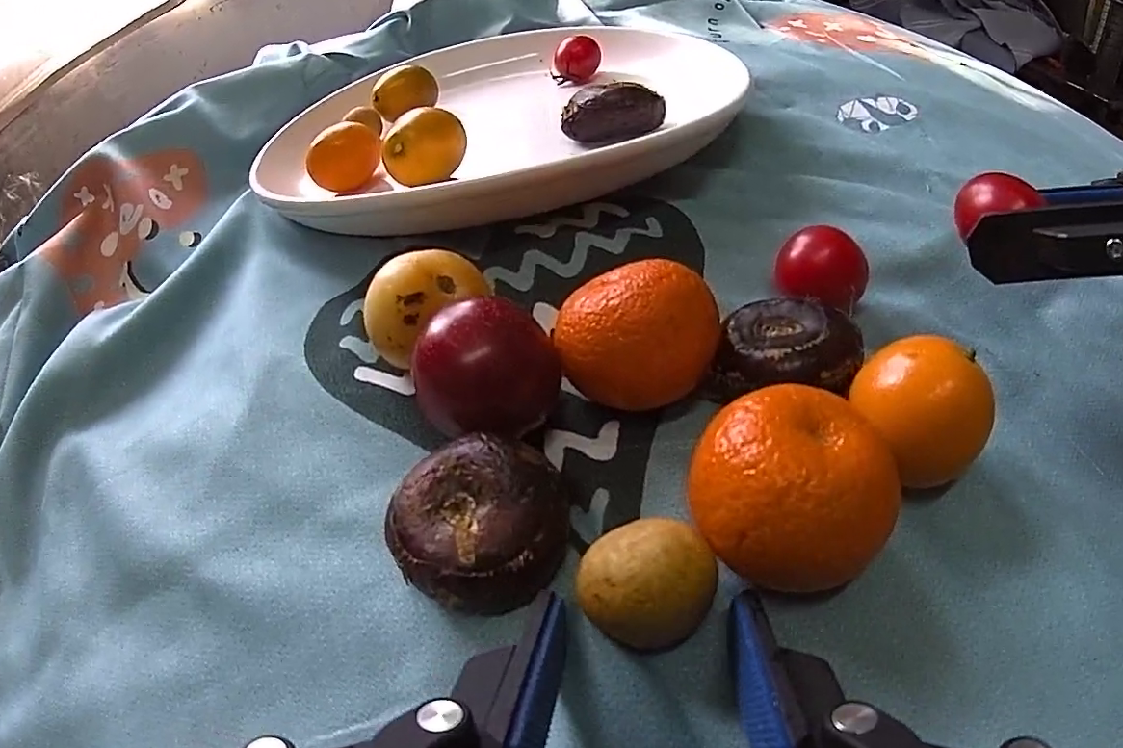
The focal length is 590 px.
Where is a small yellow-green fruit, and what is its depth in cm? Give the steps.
Position in the image: (647, 581)
Endpoints: (591, 622), (708, 544)
Size in pixels = sqrt((708 - 591)**2 + (622 - 544)**2) = 141 px
True size ~ 2.8 cm
Distance from the camera = focal length * true size / size in pixels = 590 * 2.8 / 141 = 11.7 cm
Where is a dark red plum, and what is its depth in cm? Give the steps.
Position in the image: (483, 367)
Endpoints: (411, 367), (561, 367)
Size in pixels = 561 - 411 = 150 px
True size ~ 3.8 cm
Distance from the camera = focal length * true size / size in pixels = 590 * 3.8 / 150 = 14.9 cm
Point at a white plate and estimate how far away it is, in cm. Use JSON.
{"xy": [693, 124], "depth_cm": 19.6}
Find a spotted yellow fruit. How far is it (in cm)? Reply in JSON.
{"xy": [424, 302], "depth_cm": 15.3}
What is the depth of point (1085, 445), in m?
0.152
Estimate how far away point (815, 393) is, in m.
0.123
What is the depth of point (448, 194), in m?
0.175
